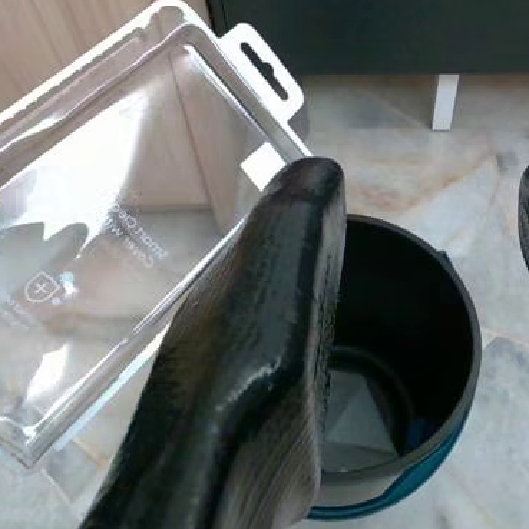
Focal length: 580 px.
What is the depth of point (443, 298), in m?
0.619
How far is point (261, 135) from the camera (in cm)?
26.7
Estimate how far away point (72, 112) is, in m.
0.228
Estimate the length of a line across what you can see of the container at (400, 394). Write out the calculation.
Physical size ≈ 26.5 cm
Edges: (386, 506), (420, 240)
Size in pixels = √((420 - 386)² + (506 - 240)²) = 268 px
